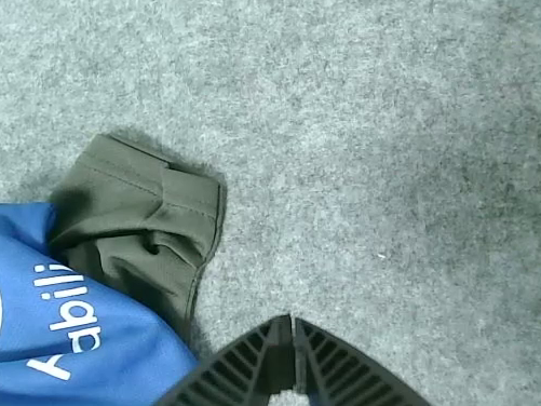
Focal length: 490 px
(1) Can you estimate how wide the crumpled dark olive shirt seen at (138, 218) actually is? Tell me briefly.
Solution: Somewhere near 0.083 m.
(2) What distance is the crumpled dark olive shirt seen at (138, 218) from the camera at? Tell me briefly.
Solution: Around 0.225 m.
(3) Estimate depth: the blue shirt seen at (52, 397). Tell me briefly.
Solution: 0.201 m, roughly.
